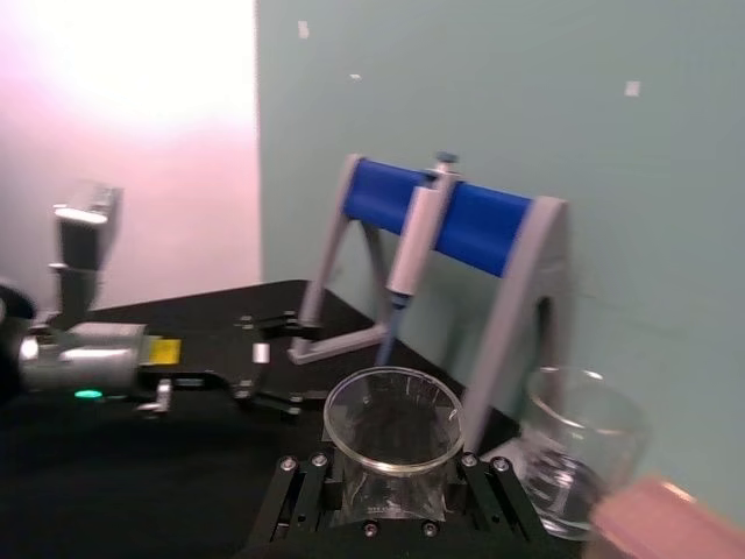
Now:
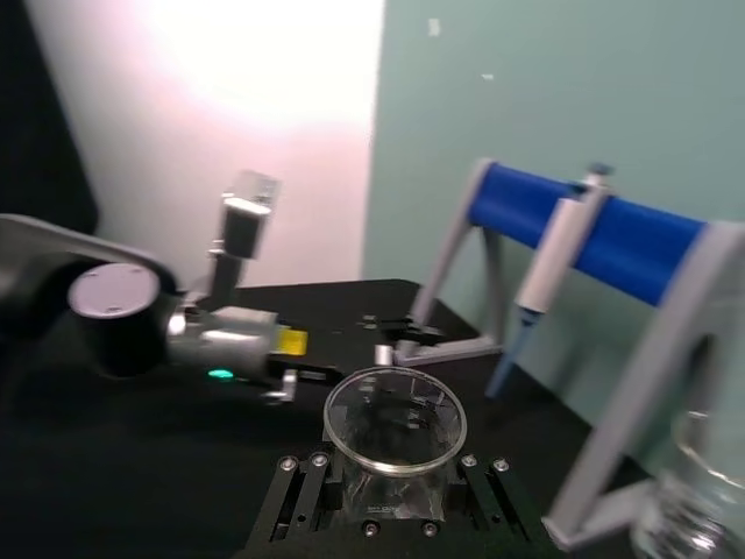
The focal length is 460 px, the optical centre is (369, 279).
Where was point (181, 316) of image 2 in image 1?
[32, 339]
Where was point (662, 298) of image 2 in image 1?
[505, 269]
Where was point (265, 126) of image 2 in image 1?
[141, 133]
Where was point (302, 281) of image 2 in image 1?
[200, 291]
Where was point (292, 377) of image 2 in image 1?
[167, 387]
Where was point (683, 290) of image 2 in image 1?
[519, 260]
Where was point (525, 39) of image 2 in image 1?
[384, 38]
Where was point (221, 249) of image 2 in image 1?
[62, 263]
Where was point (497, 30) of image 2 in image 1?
[359, 31]
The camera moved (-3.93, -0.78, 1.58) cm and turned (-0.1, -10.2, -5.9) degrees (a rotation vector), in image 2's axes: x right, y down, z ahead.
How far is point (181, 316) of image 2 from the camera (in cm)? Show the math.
Match in image 1: (32, 339)
Lens distortion: small
With the camera's turn undone = (32, 339) rotated by (0.1, 10.2, 5.9) degrees = (141, 305)
Parallax in x = 141 - 181 = -40 px
Pixels from centre = 141 - 369 = -228 px
Depth = (focal length * move right - pixels from centre * move ahead) / parallax = (460 * (-3.93) - (-228) * 1.58) / (-40) = (-1807.8 - (-360.24)) / (-40) = -1447.56 / (-40) = 36.2 cm
